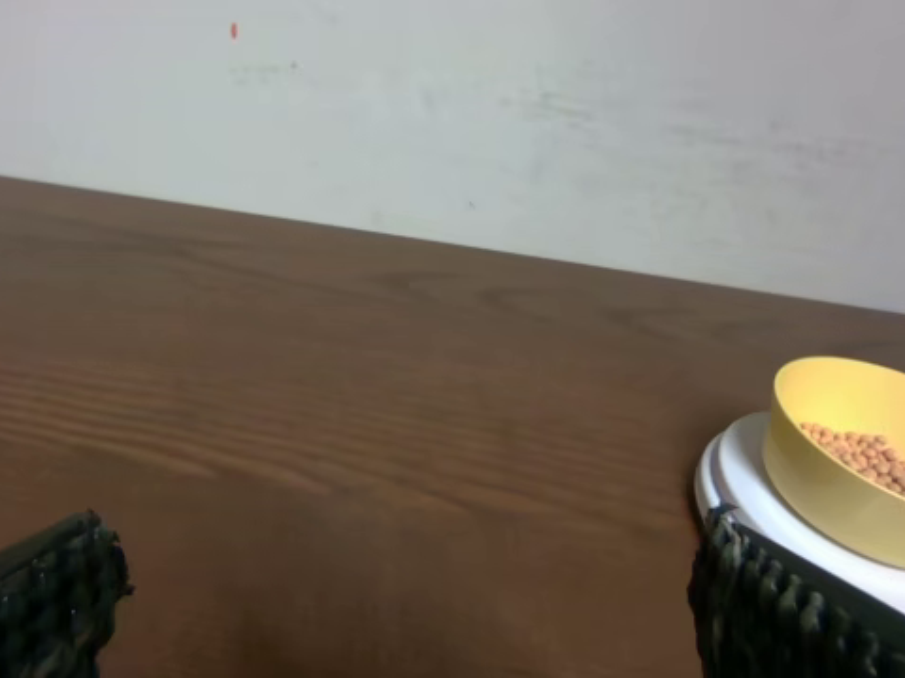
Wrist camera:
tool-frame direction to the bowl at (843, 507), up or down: Down.
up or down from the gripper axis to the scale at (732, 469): Down.
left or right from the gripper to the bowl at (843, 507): Right.
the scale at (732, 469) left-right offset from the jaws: 6.5 inches to the right.
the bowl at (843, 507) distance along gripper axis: 5.4 inches.
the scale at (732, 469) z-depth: 12.4 inches.
